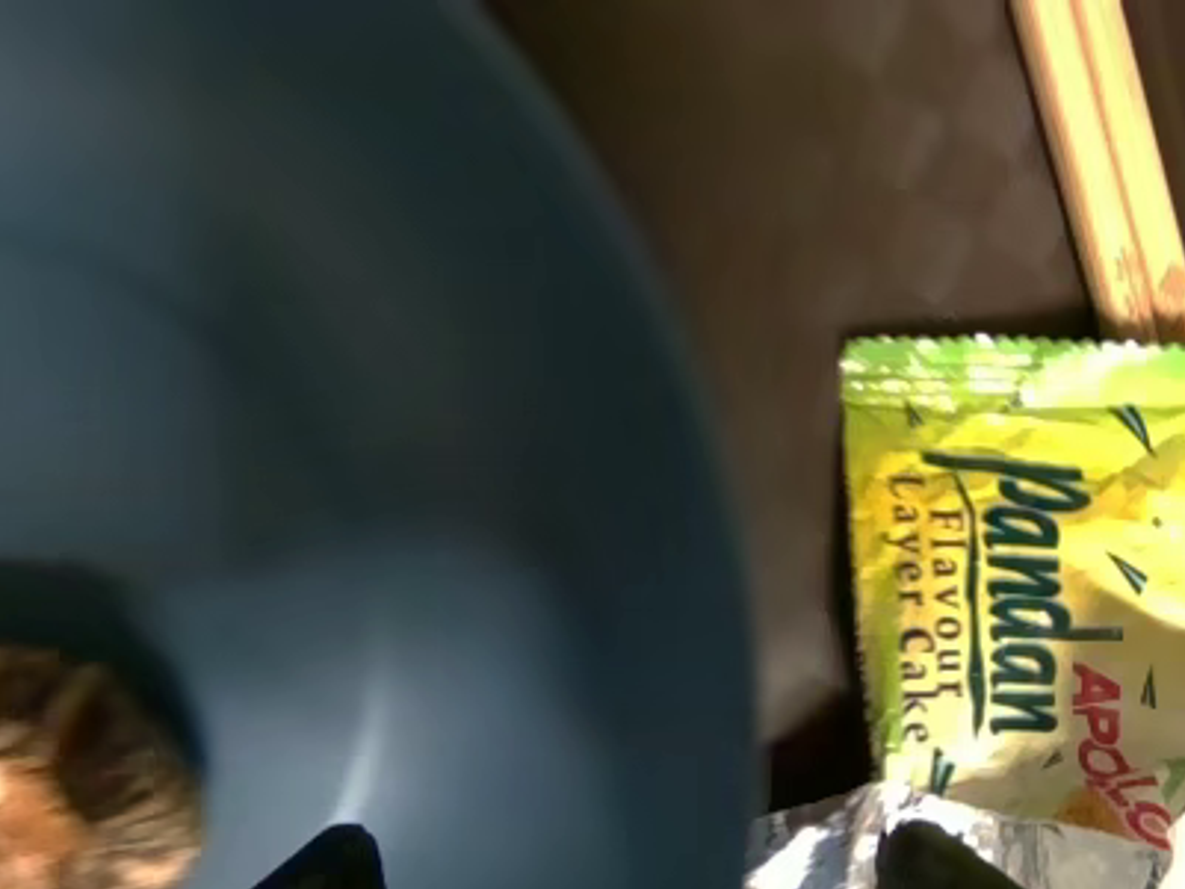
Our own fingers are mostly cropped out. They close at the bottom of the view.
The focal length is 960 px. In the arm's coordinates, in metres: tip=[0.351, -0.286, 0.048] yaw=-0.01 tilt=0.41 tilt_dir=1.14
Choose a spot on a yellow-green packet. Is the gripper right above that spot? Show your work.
Yellow-green packet: at (1029, 471)
Where the gripper would land: (590, 787)
Error right in the image: about 0.068 m
Error up in the image: about 0.040 m
Image right, in the arm's axes = (cos(yaw), sin(yaw)) = (cos(-0.01), sin(-0.01)) = (1.000, -0.010)
Image up, in the arm's axes = (-sin(yaw), cos(yaw)) = (0.010, 1.000)
Move = error right * image right + error up * image up = 0.068 * (1.000, -0.010) + 0.040 * (0.010, 1.000) = (0.068, 0.039) m
Target = tip + move = (0.351, -0.286) + (0.068, 0.039) = (0.419, -0.247) m
Distance to move = sqrt(0.068^2 + 0.039^2) = 0.078 m
Lined up (within 0.02 m)? 0.078 >= 0.02, so no
